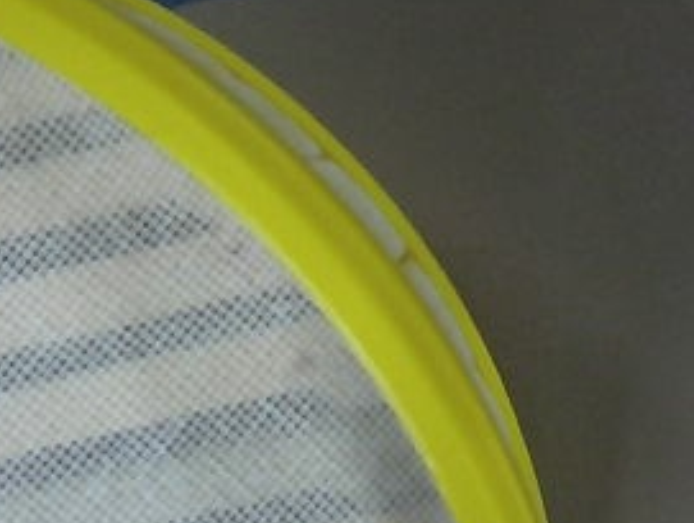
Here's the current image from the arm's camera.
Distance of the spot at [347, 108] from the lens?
250 millimetres.
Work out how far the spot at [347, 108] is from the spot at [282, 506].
107 millimetres.
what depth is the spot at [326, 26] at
250 millimetres.
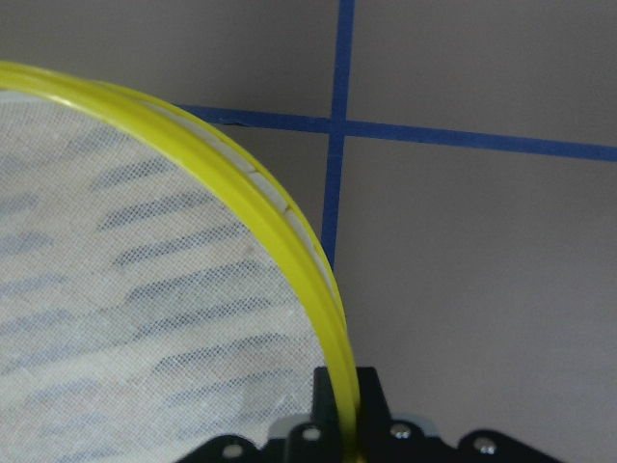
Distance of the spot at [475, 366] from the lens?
299 millimetres.
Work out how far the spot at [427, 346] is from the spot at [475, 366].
35 millimetres.
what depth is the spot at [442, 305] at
296 millimetres.
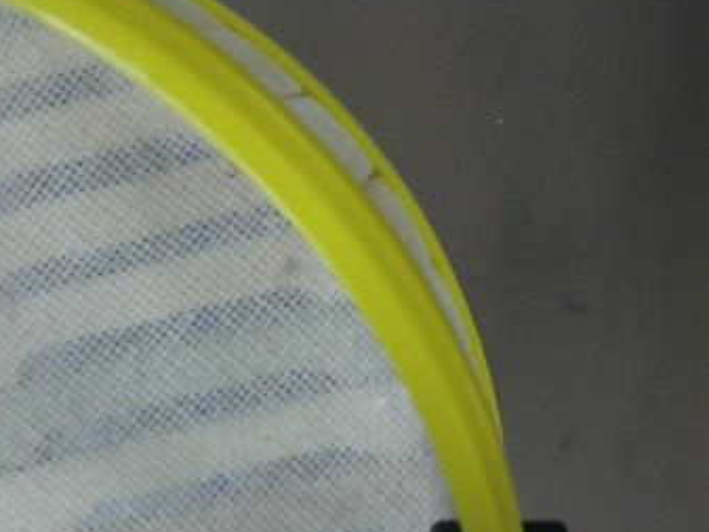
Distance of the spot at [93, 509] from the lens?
182 millimetres.
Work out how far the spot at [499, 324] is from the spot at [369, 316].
214 millimetres.
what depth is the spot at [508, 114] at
329 millimetres.
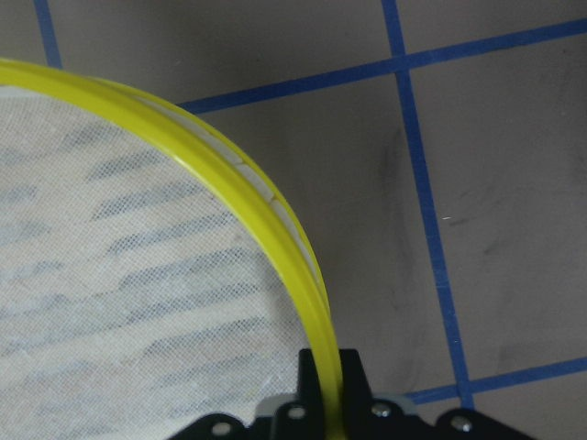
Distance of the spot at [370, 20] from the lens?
296 millimetres.
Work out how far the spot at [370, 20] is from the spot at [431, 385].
264 millimetres.
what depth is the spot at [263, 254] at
164 millimetres.
